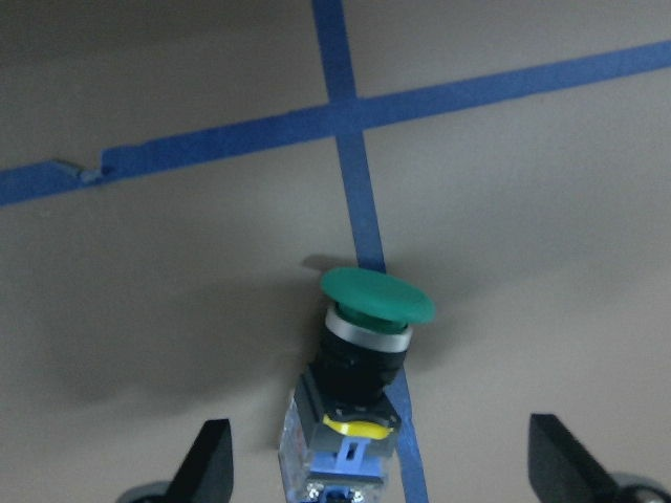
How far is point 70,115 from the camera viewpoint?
0.480 ft

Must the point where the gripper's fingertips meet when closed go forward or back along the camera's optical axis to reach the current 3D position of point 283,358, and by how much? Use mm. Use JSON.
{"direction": "forward", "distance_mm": 22}

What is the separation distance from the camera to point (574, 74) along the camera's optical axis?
18.3 cm

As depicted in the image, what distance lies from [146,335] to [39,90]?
83 mm

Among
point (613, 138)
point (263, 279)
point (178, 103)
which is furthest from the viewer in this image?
point (613, 138)

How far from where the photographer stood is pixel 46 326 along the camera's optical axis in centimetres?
15.8

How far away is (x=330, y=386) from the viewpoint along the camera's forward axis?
6.40 inches

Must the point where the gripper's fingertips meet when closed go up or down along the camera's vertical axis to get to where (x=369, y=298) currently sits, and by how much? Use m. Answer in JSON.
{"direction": "up", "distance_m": 0.043}

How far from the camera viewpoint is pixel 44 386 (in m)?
0.16

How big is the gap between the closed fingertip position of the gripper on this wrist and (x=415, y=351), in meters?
0.04

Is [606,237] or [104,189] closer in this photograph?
[104,189]

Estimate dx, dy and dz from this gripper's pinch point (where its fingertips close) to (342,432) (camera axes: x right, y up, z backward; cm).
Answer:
(-1.1, 0.1, 0.7)

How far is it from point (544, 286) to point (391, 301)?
3.27 inches

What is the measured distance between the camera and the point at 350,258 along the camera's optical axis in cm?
17.9

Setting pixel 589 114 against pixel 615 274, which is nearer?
pixel 589 114

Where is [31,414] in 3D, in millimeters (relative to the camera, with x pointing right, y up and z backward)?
(-103, -54, -164)

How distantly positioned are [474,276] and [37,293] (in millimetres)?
155

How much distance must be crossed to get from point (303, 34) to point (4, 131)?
95 mm

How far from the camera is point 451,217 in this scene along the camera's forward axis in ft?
0.61

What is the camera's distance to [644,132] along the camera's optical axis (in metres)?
0.20

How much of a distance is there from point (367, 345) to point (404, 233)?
4.7 cm

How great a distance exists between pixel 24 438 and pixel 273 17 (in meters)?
0.16

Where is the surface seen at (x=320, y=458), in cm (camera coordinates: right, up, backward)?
(-0.6, -6.7, -15.9)

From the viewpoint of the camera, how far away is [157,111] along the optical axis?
152mm

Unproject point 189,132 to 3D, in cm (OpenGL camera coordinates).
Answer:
(-4.8, 3.9, -15.5)

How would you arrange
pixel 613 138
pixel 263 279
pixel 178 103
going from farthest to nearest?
pixel 613 138
pixel 263 279
pixel 178 103

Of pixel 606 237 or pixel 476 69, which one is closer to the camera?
pixel 476 69
